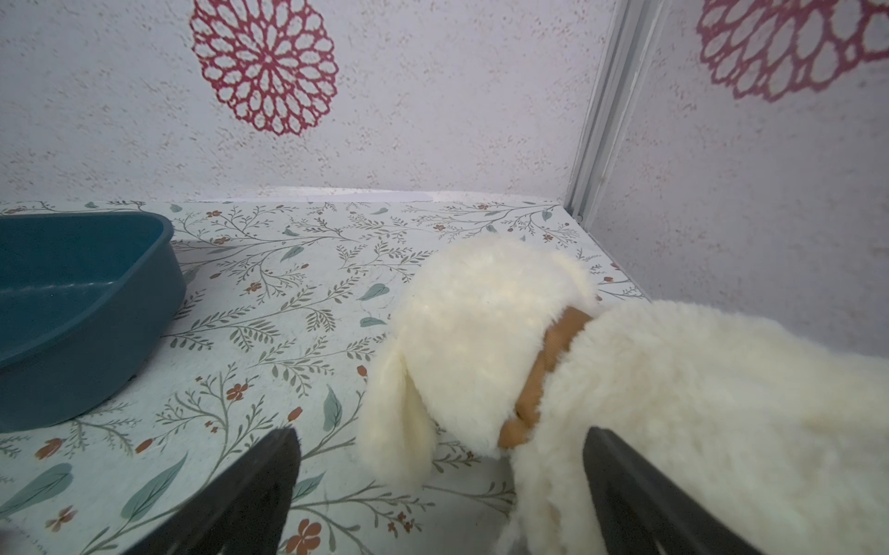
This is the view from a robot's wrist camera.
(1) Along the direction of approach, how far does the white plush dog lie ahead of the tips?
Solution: Approx. 0.008 meters
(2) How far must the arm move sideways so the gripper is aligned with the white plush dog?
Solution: 0.100 meters right
